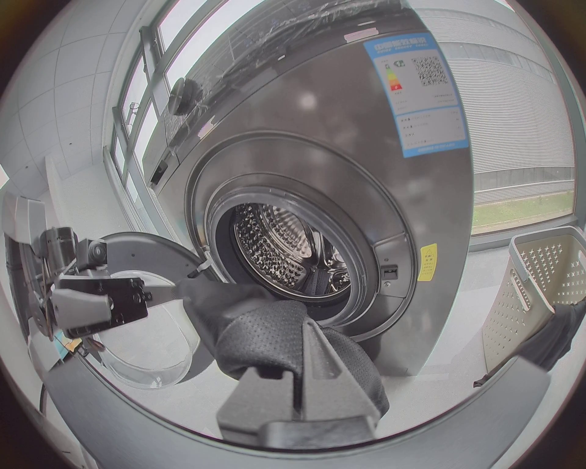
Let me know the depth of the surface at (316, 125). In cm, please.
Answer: 13.2
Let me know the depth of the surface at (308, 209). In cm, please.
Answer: 19.1
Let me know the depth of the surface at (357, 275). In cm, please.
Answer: 20.8
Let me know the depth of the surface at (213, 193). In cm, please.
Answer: 25.0
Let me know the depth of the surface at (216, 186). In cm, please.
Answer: 23.9
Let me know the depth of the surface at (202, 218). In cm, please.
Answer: 30.0
